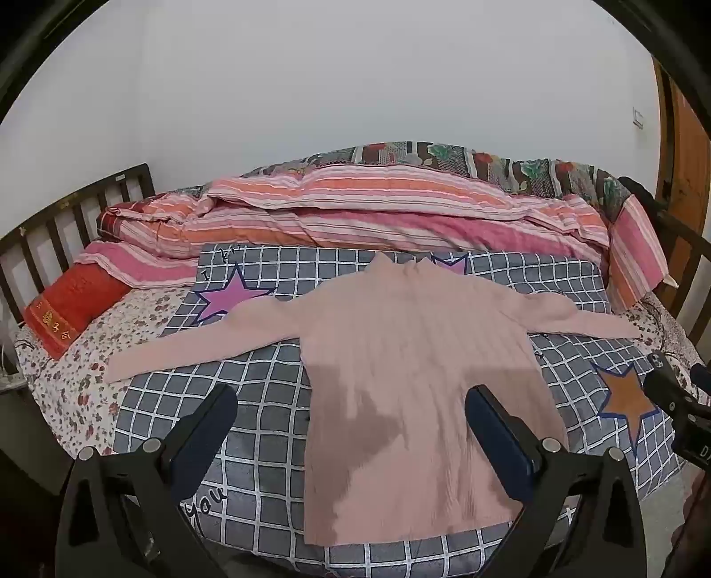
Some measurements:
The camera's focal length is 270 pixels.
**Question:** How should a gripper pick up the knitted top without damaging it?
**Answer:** Pinch gently and avoid snagging the knit.

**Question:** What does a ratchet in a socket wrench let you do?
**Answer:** Turn a fastener without repositioning the tool each stroke.

**Question:** Of the two, the grey checked blanket at pixel (266, 443) and the pale pink ribbed sweater at pixel (399, 356), which one is farther back?
**Answer:** pale pink ribbed sweater

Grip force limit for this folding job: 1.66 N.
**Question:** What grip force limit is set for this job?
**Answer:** 1.66 N

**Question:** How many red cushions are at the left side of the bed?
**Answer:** One.

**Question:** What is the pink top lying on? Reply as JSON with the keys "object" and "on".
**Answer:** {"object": "pink top", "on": "grey checked blanket"}

